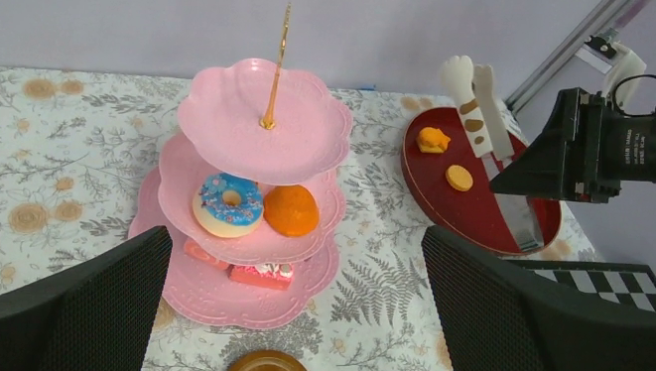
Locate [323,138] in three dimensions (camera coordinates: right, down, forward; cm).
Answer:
(-0.5, -4.3, 39.0)

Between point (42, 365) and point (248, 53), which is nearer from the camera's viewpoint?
point (42, 365)

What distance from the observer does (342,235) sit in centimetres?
59.7

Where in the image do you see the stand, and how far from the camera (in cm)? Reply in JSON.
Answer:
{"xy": [224, 307], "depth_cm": 47.6}

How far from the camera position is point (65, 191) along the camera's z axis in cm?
49.3

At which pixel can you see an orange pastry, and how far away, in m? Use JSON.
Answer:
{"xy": [433, 140], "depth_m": 0.737}

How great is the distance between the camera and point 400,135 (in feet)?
2.49

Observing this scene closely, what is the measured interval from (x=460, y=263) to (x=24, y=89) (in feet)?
2.10

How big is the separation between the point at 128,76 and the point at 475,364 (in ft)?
2.13

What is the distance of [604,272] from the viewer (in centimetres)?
70.9

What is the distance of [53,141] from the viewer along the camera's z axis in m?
0.52

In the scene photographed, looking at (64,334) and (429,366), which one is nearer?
(64,334)

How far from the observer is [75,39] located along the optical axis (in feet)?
1.82

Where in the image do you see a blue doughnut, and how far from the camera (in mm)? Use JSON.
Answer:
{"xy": [228, 204], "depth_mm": 405}

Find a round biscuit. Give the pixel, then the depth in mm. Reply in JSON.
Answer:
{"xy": [459, 176], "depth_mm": 727}

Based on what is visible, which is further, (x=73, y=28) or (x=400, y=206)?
(x=400, y=206)

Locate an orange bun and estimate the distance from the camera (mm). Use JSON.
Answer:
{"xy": [291, 210], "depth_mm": 438}

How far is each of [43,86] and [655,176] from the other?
707mm

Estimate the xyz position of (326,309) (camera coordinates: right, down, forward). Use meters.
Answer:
(-0.003, 0.153, 0.527)

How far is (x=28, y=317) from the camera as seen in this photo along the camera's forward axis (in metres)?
0.07

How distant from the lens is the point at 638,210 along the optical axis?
0.77 metres

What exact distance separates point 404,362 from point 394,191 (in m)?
0.26
